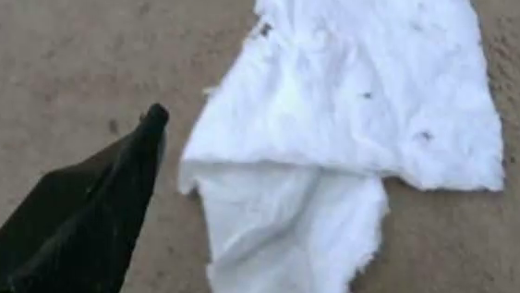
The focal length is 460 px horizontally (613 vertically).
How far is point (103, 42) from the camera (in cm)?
20.5
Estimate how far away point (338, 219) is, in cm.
16.8
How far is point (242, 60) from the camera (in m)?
0.194
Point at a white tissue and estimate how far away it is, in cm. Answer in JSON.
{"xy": [344, 130], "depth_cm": 18.5}
